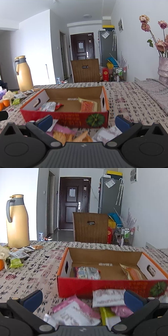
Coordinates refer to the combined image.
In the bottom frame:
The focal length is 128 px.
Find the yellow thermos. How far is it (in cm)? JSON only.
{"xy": [18, 222], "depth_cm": 61.0}
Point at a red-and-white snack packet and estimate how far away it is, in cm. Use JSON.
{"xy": [86, 272], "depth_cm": 39.3}
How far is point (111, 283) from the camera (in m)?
0.30
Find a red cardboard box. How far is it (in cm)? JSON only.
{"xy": [103, 286], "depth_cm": 30.8}
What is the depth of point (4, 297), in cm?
29.8
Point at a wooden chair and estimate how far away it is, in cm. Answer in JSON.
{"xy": [91, 227], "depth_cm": 130.3}
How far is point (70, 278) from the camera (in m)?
0.30
